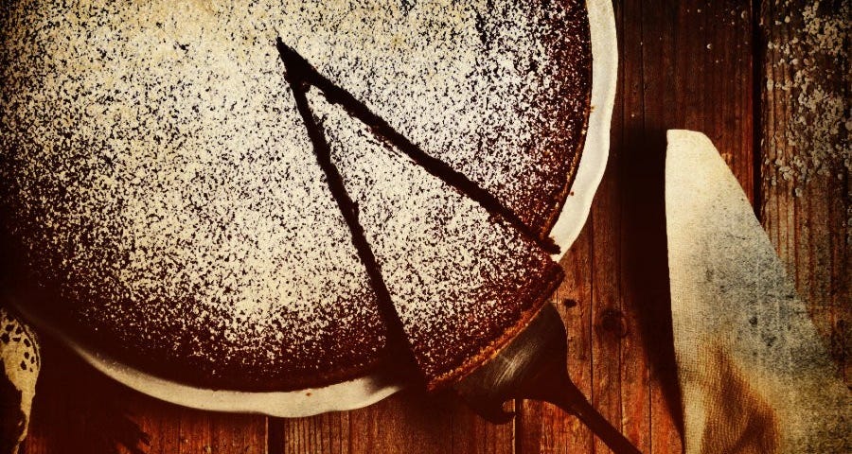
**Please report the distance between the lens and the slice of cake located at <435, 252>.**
approx. 9 inches

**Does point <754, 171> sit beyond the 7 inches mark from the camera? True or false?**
true

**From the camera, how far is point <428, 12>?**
approx. 9 inches

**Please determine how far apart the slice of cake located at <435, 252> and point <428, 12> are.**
approx. 3 inches

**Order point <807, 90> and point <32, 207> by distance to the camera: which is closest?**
point <32, 207>

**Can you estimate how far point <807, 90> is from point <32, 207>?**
approx. 12 inches

